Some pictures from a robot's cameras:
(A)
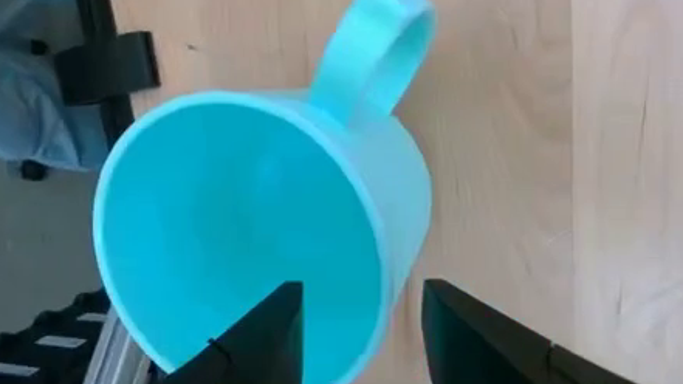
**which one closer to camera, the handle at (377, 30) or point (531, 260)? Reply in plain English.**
Of point (531, 260) and the handle at (377, 30), the one nearer the lens is the handle at (377, 30).

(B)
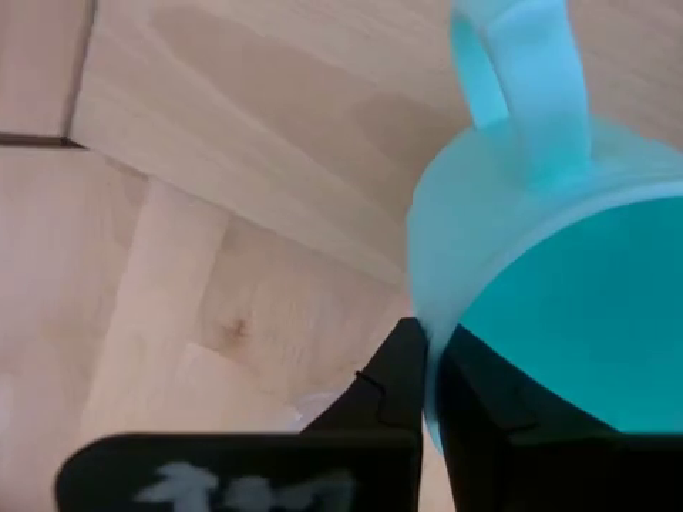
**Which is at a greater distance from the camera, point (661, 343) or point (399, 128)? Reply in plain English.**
Between point (399, 128) and point (661, 343), the one that lies farther from the camera is point (399, 128).

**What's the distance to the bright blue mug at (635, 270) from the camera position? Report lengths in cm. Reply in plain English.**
In this image, the depth of the bright blue mug at (635, 270) is roughly 12.5 cm.

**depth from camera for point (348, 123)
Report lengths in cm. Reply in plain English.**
Point (348, 123) lies at roughly 18.0 cm from the camera.

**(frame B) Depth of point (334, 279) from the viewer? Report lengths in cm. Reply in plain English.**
Point (334, 279) appears at a camera distance of 24.3 cm.

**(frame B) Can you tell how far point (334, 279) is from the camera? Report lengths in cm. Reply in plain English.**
In camera coordinates, point (334, 279) has a depth of 24.3 cm.

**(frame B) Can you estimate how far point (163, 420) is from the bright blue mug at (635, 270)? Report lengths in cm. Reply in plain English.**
Measured point to point, the bright blue mug at (635, 270) and point (163, 420) are 27.0 cm apart.

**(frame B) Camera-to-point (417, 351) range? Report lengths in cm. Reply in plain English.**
Point (417, 351) appears at a camera distance of 8.3 cm.

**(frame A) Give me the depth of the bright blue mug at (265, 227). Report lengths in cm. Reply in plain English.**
In camera coordinates, the bright blue mug at (265, 227) has a depth of 17.5 cm.

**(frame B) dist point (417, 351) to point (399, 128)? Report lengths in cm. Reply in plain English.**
A string stretched from point (417, 351) to point (399, 128) would measure 11.4 cm.

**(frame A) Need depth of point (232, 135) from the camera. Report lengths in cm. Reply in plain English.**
Along the camera's viewing axis, point (232, 135) is 15.7 cm out.

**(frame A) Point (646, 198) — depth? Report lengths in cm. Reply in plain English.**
The range from the camera to point (646, 198) is 17.2 cm.

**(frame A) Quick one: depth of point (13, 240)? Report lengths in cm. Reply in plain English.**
Judging by eye, point (13, 240) is 137.7 cm from the camera.

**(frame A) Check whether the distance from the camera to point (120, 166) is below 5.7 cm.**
No.

